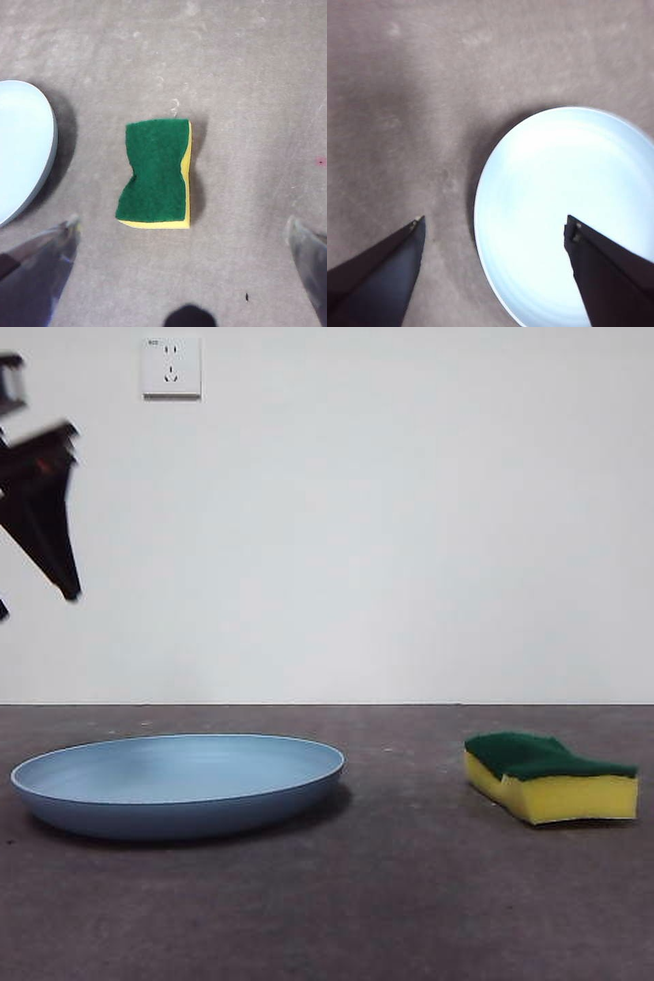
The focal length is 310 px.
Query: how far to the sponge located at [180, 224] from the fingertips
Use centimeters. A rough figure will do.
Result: 14 cm
